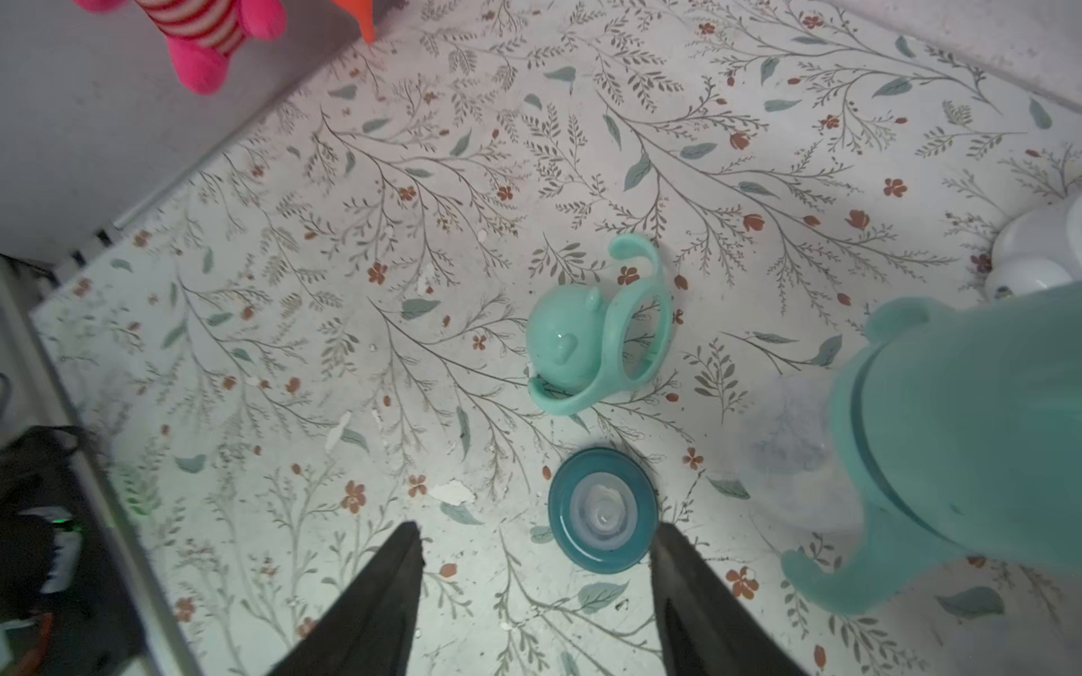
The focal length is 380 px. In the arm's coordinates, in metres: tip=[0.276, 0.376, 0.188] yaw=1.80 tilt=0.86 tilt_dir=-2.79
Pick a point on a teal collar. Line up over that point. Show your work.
Teal collar: at (601, 509)
Spot straight below the gripper: (571, 519)
Gap right in the picture ≈ 0.018 m
Gap up in the picture ≈ 0.005 m
Picture right, in the arm's axes = (cos(yaw), sin(yaw)) = (cos(1.80), sin(1.80)) = (-0.227, 0.974)
Picture up, in the arm's axes = (-sin(yaw), cos(yaw)) = (-0.974, -0.227)
Move = gap right * picture right + gap up * picture up = 0.018 * (-0.227, 0.974) + 0.005 * (-0.974, -0.227) = (-0.009, 0.016) m
Target = tip + move = (0.276, 0.376) + (-0.009, 0.016) = (0.267, 0.392) m
Distance to move = sqrt((-0.009)^2 + 0.016^2) = 0.018 m
Lined up before the move (within 0.02 m)? 0.018 < 0.02, so yes
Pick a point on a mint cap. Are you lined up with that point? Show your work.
Mint cap: at (561, 345)
Spot straight below the gripper: (571, 519)
Gap right in the picture ≈ -0.003 m
Gap up in the picture ≈ 0.093 m
Picture right, in the arm's axes = (cos(yaw), sin(yaw)) = (cos(1.80), sin(1.80)) = (-0.227, 0.974)
Picture up, in the arm's axes = (-sin(yaw), cos(yaw)) = (-0.974, -0.227)
Move = gap right * picture right + gap up * picture up = -0.003 * (-0.227, 0.974) + 0.093 * (-0.974, -0.227) = (-0.090, -0.024) m
Target = tip + move = (0.276, 0.376) + (-0.090, -0.024) = (0.186, 0.352) m
Distance to move = sqrt((-0.090)^2 + (-0.024)^2) = 0.093 m
Lined up (within 0.02 m)? 0.093 >= 0.02, so no
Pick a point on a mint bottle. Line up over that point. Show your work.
Mint bottle: at (965, 445)
Spot straight below the gripper: (571, 519)
Gap right in the picture ≈ 0.112 m
Gap up in the picture ≈ 0.023 m
Picture right, in the arm's axes = (cos(yaw), sin(yaw)) = (cos(1.80), sin(1.80)) = (-0.227, 0.974)
Picture up, in the arm's axes = (-sin(yaw), cos(yaw)) = (-0.974, -0.227)
Move = gap right * picture right + gap up * picture up = 0.112 * (-0.227, 0.974) + 0.023 * (-0.974, -0.227) = (-0.048, 0.104) m
Target = tip + move = (0.276, 0.376) + (-0.048, 0.104) = (0.228, 0.480) m
Distance to move = sqrt((-0.048)^2 + 0.104^2) = 0.115 m
Lined up before the move (within 0.02 m)? 0.115 >= 0.02, so no
